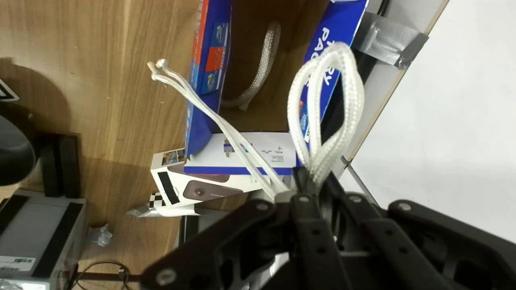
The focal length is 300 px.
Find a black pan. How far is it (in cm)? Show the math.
Location: (18, 152)
Endpoints: (19, 107), (19, 181)
Apparent size = 181 − 107 = 74 px
Real size ≈ 13.2 cm
Distance from the camera = focal length × real size ÷ apparent size = 300 × 13.2 ÷ 74 = 53.5 cm
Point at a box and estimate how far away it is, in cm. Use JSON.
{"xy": [185, 188], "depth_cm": 61.2}
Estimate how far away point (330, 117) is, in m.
0.420
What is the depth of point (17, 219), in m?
0.556
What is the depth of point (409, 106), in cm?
34.8
